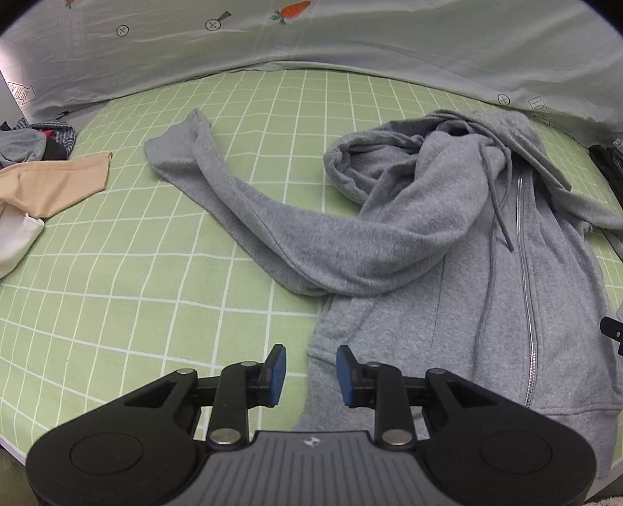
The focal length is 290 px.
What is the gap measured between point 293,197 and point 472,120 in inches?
8.41

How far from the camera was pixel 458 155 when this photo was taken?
213mm

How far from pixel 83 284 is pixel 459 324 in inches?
13.62

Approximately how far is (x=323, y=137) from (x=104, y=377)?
1.131 ft

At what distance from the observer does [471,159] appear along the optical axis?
0.705 feet

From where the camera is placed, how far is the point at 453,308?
0.21 metres

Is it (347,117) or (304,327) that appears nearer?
(304,327)

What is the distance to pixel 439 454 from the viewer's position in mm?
50

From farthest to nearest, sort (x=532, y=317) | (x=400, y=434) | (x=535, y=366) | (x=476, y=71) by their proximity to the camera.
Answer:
1. (x=476, y=71)
2. (x=532, y=317)
3. (x=535, y=366)
4. (x=400, y=434)

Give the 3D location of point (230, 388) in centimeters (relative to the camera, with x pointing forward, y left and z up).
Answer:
(8.1, 2.4, -3.2)

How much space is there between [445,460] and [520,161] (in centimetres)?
34.7

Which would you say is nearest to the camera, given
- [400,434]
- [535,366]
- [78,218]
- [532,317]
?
[400,434]

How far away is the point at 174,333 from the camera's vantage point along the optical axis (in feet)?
0.68

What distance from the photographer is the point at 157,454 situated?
0.158 ft

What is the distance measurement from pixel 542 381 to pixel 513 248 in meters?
0.13

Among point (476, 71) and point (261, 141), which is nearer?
point (261, 141)

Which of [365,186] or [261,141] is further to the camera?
[261,141]

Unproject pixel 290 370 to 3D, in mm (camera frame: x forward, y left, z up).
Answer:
(199, 14, -63)

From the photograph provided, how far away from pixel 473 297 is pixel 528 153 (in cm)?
18.7

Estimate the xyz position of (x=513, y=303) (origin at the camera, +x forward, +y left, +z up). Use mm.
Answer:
(212, -182, -20)

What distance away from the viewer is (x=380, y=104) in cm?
37.1

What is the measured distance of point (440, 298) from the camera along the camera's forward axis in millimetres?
214

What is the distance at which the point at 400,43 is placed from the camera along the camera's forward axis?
1.262 feet
